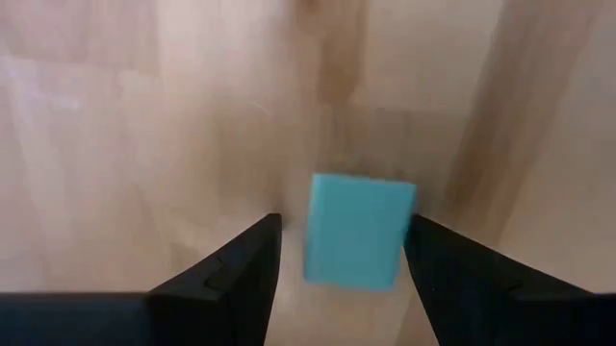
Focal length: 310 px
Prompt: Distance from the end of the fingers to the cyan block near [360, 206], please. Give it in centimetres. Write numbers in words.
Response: two centimetres

